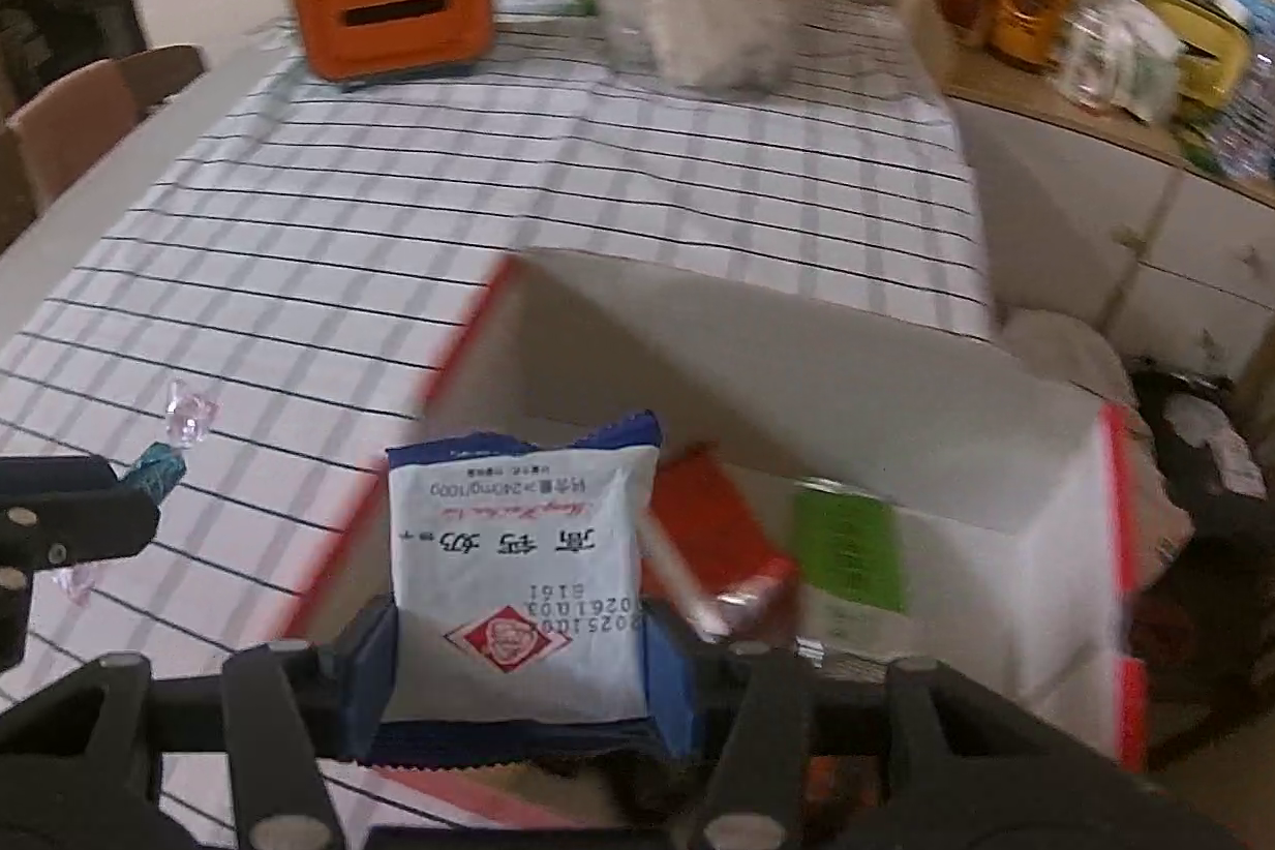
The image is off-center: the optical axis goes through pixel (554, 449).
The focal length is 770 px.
[request] Measured from the camera, what are the coordinates of the white packet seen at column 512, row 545 along x right, y down, z forward? Please use m.
[reply] (-0.002, 0.020, 0.140)
